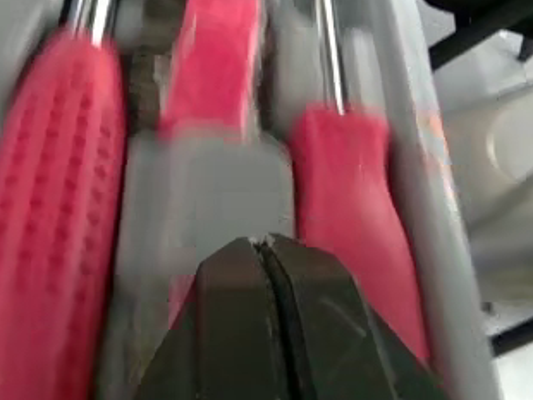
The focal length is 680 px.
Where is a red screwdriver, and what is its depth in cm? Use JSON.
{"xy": [346, 217], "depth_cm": 11.9}
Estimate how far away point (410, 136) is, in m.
0.141
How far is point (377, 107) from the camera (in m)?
0.146
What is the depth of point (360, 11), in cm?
16.7
